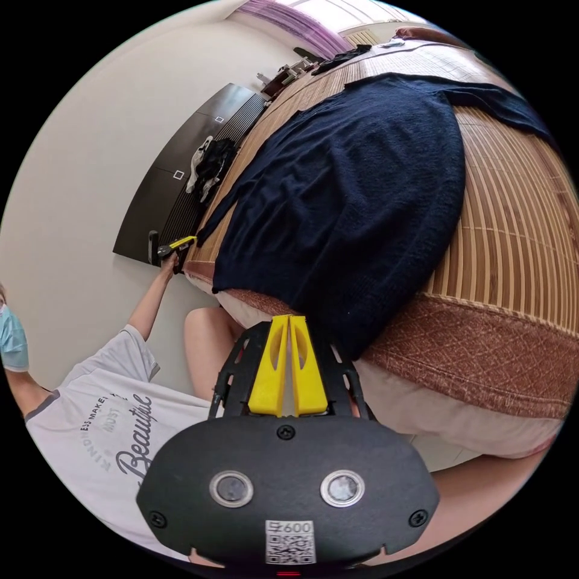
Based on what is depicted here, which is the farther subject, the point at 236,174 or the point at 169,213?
the point at 169,213

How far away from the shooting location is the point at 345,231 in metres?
0.171

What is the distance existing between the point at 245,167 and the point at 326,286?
760 mm

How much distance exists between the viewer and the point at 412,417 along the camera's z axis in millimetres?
106

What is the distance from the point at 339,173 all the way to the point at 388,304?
0.197m

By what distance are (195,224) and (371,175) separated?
1544 millimetres

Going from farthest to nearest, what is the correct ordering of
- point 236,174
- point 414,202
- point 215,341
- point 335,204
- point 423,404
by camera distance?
point 236,174 > point 215,341 > point 335,204 > point 414,202 > point 423,404

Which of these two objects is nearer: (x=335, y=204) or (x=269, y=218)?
(x=335, y=204)

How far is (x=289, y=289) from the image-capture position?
231 millimetres

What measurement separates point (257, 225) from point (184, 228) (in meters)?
1.321

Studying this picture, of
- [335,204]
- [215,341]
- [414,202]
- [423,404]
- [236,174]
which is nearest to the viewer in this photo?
[423,404]

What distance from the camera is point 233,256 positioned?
0.390 meters

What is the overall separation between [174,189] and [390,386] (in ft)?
5.851

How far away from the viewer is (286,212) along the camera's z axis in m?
0.265

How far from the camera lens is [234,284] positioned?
35.1 cm

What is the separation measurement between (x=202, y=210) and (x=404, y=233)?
5.359 feet

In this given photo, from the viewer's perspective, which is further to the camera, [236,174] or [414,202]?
[236,174]

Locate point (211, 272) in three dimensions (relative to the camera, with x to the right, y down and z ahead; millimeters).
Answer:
(-251, -77, 512)

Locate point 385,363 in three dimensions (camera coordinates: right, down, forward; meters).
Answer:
(0.084, 0.059, 0.128)

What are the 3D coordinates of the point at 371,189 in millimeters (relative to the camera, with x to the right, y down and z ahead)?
(99, -129, 166)

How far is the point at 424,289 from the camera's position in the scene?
0.115 meters

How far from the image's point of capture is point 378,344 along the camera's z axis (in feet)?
0.447

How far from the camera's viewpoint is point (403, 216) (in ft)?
0.433
